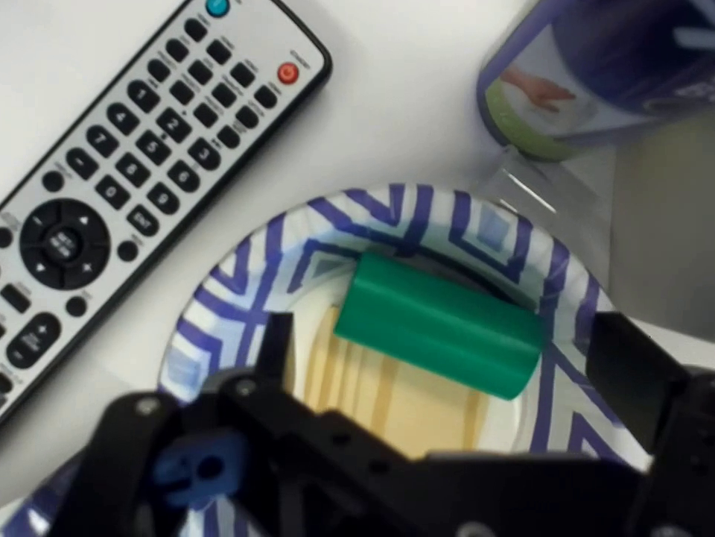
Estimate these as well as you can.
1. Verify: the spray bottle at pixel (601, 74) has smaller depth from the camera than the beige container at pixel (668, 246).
yes
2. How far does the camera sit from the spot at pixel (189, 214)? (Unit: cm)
17.9 cm
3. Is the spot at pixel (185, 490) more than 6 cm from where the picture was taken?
yes
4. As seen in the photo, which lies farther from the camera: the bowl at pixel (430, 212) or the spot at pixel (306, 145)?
the spot at pixel (306, 145)
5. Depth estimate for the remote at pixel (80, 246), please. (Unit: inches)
6.9 in
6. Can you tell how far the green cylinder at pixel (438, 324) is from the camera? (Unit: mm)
169 mm
